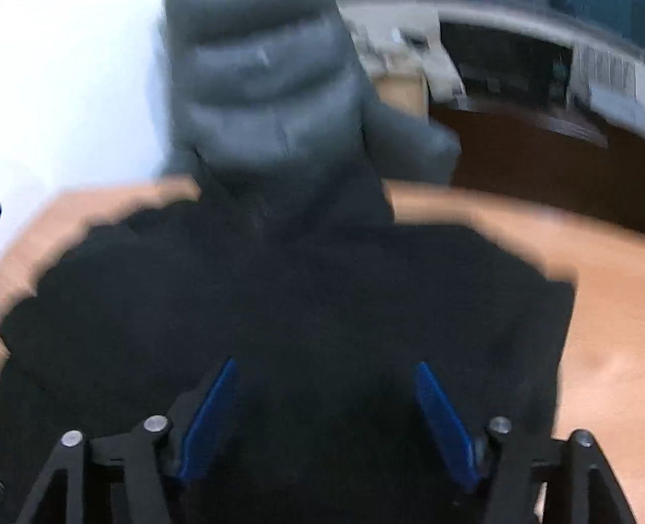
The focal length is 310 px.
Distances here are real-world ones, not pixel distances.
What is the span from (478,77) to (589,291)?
1.07 metres

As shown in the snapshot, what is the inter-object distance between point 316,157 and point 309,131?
0.283 ft

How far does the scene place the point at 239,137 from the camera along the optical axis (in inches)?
35.09

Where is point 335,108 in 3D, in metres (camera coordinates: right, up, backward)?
(0.040, 0.475, -0.897)

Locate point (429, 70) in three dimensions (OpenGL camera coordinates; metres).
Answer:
(0.374, 0.685, -0.926)

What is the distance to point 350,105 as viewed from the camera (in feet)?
2.97

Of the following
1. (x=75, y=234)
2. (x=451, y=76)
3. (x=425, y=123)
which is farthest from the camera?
(x=451, y=76)

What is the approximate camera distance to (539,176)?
983 mm

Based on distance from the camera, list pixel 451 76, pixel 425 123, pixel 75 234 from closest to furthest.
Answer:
pixel 75 234 < pixel 425 123 < pixel 451 76

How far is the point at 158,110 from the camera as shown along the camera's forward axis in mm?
875

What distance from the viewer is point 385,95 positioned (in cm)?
105.9

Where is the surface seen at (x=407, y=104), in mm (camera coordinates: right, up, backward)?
(316, 598, -1059)

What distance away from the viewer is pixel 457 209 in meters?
0.33

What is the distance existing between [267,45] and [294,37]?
84 millimetres

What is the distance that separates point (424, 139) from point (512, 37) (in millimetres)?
696

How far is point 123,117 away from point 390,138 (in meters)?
0.80

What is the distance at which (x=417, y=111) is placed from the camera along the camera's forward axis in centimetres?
106.1

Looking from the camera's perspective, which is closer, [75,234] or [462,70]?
[75,234]

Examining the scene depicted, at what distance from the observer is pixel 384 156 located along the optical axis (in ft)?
2.65

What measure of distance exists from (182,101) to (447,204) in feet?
2.91

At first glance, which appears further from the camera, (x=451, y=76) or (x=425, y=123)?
(x=451, y=76)

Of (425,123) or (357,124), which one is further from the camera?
(357,124)

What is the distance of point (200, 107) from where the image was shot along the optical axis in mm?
850
